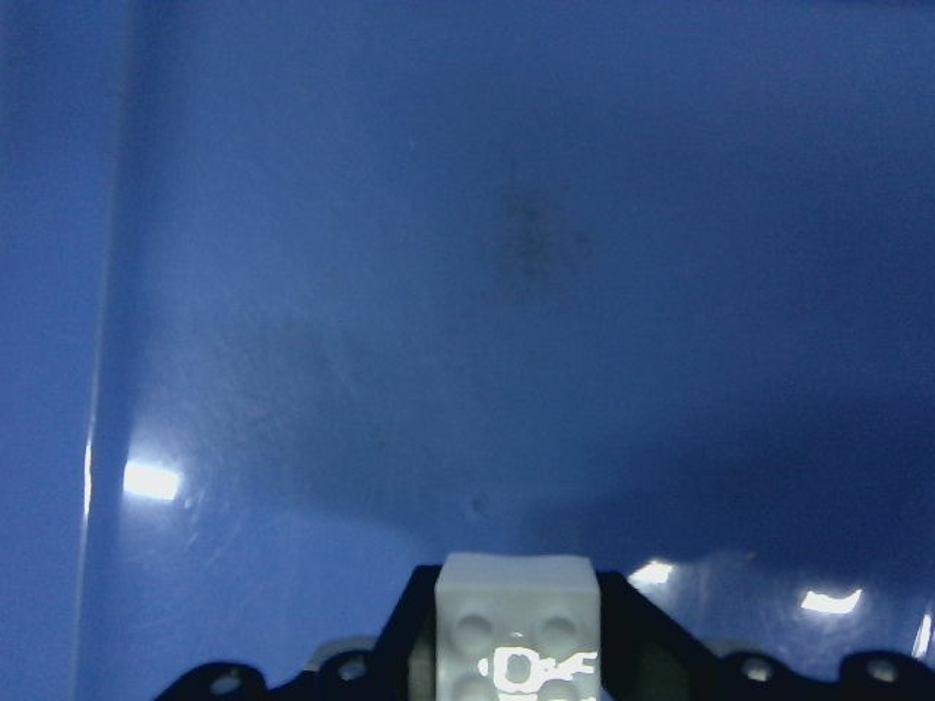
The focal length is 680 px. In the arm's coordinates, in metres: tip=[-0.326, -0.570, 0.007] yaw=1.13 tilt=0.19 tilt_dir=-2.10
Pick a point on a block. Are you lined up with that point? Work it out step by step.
Block: pixel (517, 636)
Spot straight below the gripper: (523, 595)
Offset right in the picture ≈ 0.001 m
Offset up in the picture ≈ 0.006 m, ignoring height (the point only appears below the landing spot because of the viewpoint)
Picture right, in the arm's axes = (cos(yaw), sin(yaw)) = (cos(1.13), sin(1.13)) = (0.427, 0.904)
Picture up, in the arm's axes = (-sin(yaw), cos(yaw)) = (-0.904, 0.427)
Move = offset right · picture right + offset up · picture up = 0.001 · (0.427, 0.904) + 0.006 · (-0.904, 0.427) = (-0.005, 0.003) m
New position = tip + move = (-0.326, -0.570) + (-0.005, 0.003) = (-0.331, -0.567) m
Length of the move = √((-0.005)² + 0.003²) = 0.006 m
Lined up (within 0.02 m)? 0.006 < 0.02, so yes
